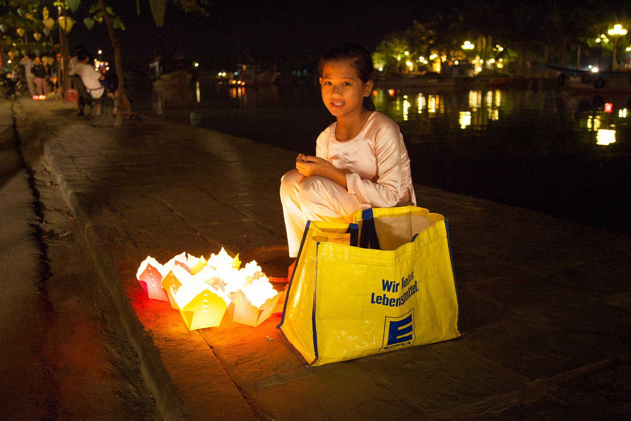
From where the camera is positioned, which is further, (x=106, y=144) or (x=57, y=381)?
(x=106, y=144)

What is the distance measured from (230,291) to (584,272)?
6.91ft

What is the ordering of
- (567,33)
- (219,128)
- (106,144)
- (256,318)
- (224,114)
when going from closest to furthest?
(256,318), (106,144), (219,128), (224,114), (567,33)

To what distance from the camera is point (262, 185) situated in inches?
225

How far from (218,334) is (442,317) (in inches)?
40.6

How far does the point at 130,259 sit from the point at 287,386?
71.7 inches

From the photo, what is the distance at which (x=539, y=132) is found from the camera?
12219 mm

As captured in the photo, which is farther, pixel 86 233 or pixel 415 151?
pixel 415 151

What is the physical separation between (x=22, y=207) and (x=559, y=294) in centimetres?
505

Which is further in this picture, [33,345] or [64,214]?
[64,214]

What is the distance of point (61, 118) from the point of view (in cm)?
1327

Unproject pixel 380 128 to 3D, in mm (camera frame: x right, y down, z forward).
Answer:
(301, -380, 2377)

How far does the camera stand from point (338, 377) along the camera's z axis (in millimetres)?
2004

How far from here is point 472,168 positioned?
808 centimetres

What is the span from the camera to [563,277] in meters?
3.00

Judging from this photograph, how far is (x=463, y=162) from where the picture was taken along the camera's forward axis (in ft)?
28.3

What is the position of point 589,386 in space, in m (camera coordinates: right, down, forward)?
(1.03, 0.66, 1.92)

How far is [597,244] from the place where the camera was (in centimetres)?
357

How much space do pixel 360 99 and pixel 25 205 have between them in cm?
441

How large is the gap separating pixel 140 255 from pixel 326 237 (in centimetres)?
183

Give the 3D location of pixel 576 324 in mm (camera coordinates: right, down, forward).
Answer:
(1231, 539, 2406)

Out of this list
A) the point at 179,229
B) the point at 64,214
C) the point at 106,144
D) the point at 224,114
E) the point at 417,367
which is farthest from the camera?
the point at 224,114

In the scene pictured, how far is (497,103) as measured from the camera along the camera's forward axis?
23.3 metres
